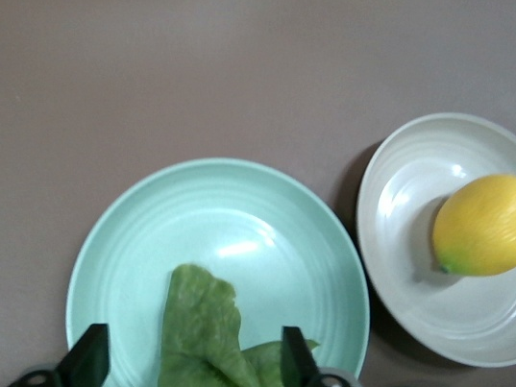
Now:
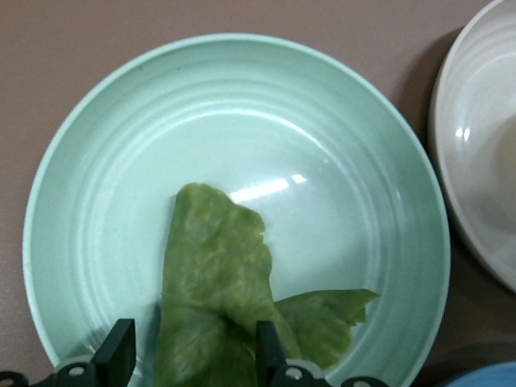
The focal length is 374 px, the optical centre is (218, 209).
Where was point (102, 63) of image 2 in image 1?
[119, 173]
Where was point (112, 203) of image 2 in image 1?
[126, 277]
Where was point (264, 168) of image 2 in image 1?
[236, 250]
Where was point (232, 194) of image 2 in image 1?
[212, 269]
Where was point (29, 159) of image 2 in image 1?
[66, 245]
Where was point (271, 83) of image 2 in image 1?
[241, 188]
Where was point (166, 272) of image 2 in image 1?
[164, 329]
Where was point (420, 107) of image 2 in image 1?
[354, 199]
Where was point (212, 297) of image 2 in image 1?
[197, 347]
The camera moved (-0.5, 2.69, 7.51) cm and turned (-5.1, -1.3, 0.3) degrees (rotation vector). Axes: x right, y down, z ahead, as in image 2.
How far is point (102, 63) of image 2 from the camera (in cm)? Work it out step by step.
Match in image 1: (119, 173)
Lens distortion: small
With the camera's turn undone = (119, 173) rotated by (5.1, 1.3, -0.3) degrees = (127, 140)
Shift in y = 140 − 63 = 77 px
Pixels from centre = 140 − 209 = -69 px
Depth = (focal length × move down − pixels from centre × move ahead) ÷ shift = (374 × 2.69 − (-69) × 7.51) ÷ 77 = (1006.06 − (-518.19)) ÷ 77 = 1524.25 ÷ 77 = 19.8 cm
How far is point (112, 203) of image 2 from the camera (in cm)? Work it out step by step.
Match in image 1: (126, 277)
Lens distortion: small
With the camera's turn undone = (126, 277) rotated by (5.1, 1.3, -0.3) degrees = (136, 243)
Shift in y = 243 − 203 = 40 px
Pixels from centre = 243 − 209 = 34 px
Depth = (focal length × move down − pixels from centre × move ahead) ÷ shift = (374 × 2.69 − 34 × 7.51) ÷ 40 = (1006.06 − 255.34) ÷ 40 = 750.72 ÷ 40 = 18.8 cm
